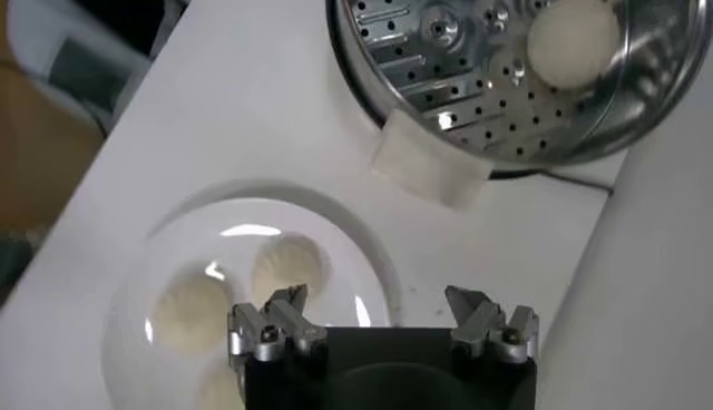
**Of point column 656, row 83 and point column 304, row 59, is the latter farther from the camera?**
Yes.

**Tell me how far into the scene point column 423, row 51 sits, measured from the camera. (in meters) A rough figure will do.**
0.32 meters.

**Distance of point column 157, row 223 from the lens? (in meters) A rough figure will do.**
0.42 meters.

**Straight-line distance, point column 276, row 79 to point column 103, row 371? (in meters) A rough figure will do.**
0.38 meters.

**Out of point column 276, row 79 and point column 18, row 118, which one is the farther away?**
Point column 18, row 118.

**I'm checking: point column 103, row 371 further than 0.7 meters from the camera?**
No.

